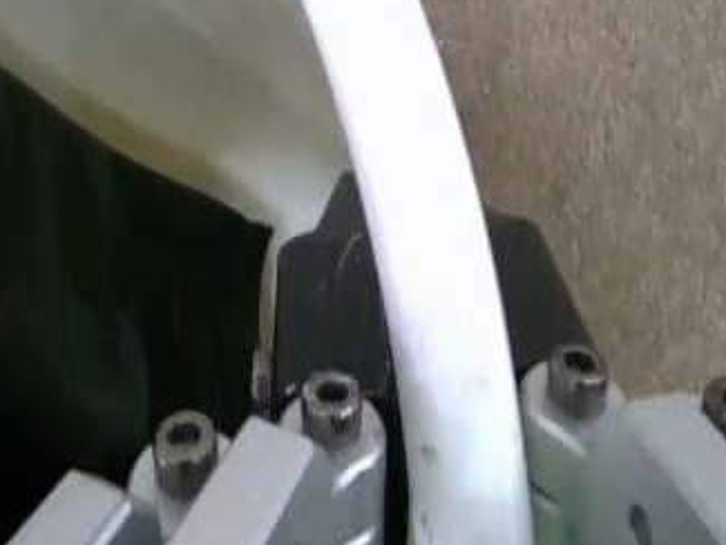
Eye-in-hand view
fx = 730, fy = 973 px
Operator: Tell me which of the surface at (x=537, y=45) and the surface at (x=691, y=523) is more distant from the lens.
Robot: Depth comparison of the surface at (x=537, y=45) and the surface at (x=691, y=523): the farther is the surface at (x=537, y=45).
Operator: What's the z-distance of the surface at (x=476, y=101) from the camera?
Robot: The surface at (x=476, y=101) appears at a camera distance of 37 cm.
Operator: What's the z-distance of the surface at (x=499, y=425) from the camera?
Robot: The camera sees the surface at (x=499, y=425) at a depth of 9 cm.
